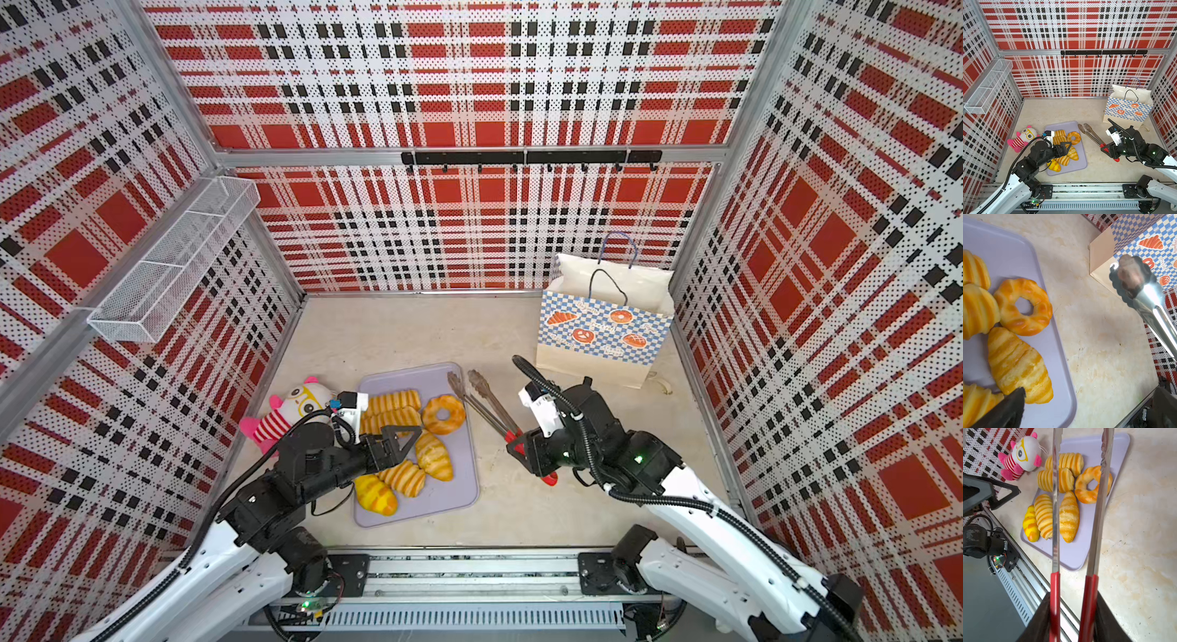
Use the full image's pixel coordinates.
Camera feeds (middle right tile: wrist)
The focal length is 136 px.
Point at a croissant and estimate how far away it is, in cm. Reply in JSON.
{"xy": [1018, 364], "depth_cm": 19.1}
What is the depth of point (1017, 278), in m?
0.273
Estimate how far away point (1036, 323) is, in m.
0.249
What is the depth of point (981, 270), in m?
0.198
